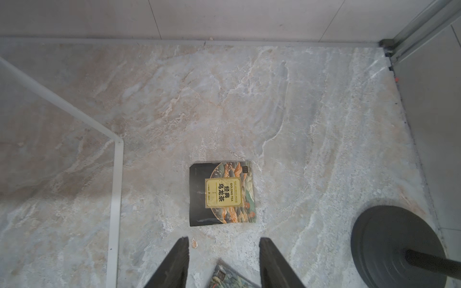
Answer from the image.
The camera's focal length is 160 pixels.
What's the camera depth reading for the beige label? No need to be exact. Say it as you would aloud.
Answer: nine inches
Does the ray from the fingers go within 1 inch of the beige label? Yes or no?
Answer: no
